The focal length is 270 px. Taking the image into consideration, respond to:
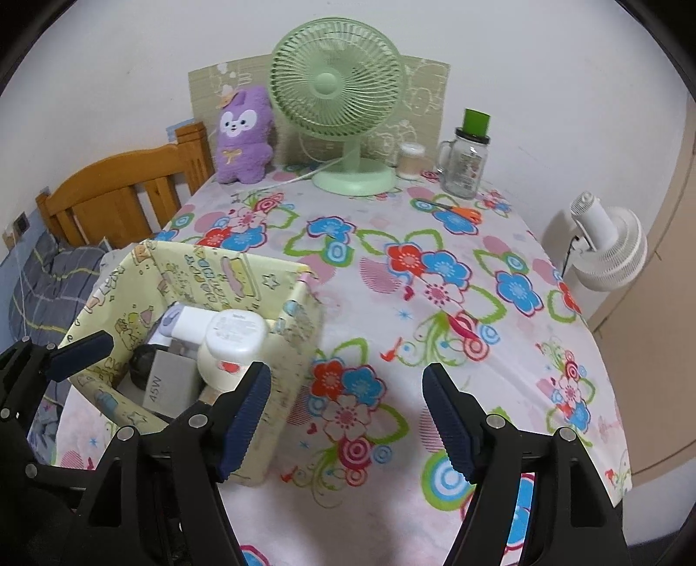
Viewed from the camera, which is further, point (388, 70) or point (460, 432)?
point (388, 70)

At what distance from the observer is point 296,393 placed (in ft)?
0.655

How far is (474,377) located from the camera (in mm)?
235

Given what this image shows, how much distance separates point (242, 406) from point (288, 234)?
32.8 centimetres

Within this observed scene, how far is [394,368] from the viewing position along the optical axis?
0.244 metres

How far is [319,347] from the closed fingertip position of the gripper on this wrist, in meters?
0.132

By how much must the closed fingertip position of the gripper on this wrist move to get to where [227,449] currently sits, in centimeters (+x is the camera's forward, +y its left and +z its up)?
(-6.5, 3.6, -0.8)

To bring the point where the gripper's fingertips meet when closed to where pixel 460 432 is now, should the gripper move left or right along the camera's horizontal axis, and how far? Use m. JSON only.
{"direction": "right", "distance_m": 0.035}

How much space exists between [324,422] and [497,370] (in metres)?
0.180

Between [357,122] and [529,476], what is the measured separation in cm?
49.8

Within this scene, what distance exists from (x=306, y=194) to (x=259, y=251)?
17.8cm

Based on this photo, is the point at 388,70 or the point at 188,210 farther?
the point at 188,210

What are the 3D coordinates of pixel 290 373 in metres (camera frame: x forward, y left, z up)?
(0.177, 0.038, -0.052)

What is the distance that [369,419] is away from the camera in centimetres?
21.1

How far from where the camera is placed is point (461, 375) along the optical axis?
23.7 cm

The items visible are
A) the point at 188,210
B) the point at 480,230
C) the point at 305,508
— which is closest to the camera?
the point at 305,508

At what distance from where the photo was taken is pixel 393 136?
53.0 centimetres

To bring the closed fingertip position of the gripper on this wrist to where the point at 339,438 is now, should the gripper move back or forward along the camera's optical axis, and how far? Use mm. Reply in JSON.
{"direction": "forward", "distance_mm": 71}

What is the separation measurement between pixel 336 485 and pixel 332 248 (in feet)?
0.926

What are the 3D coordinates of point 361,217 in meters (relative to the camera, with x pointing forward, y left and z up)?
(0.417, -0.024, 0.130)

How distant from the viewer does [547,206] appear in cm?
60.9

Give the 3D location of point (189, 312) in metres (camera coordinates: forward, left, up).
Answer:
(0.236, 0.157, -0.015)

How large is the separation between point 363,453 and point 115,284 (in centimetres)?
27.3

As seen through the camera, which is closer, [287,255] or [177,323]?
[177,323]

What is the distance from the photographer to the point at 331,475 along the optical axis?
17.8cm

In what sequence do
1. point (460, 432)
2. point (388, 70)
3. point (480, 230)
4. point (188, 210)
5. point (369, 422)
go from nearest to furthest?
1. point (460, 432)
2. point (369, 422)
3. point (388, 70)
4. point (480, 230)
5. point (188, 210)

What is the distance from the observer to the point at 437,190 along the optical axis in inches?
19.86
